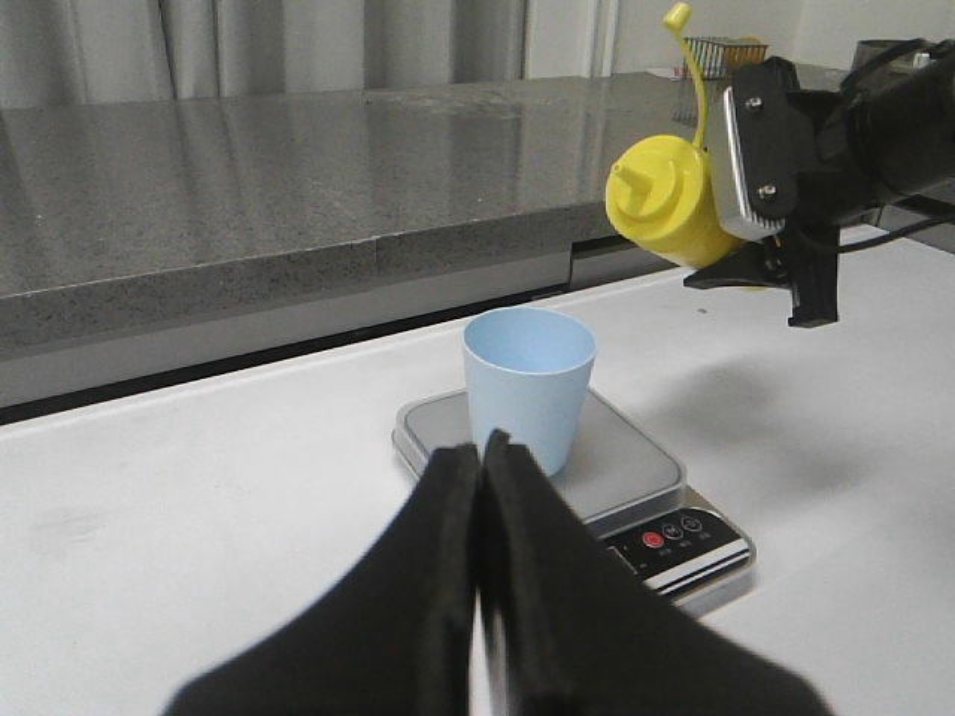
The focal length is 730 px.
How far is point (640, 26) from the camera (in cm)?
142.9
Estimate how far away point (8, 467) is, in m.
0.48
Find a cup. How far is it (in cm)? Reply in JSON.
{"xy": [528, 357], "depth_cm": 44.9}
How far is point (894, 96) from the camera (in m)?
0.35
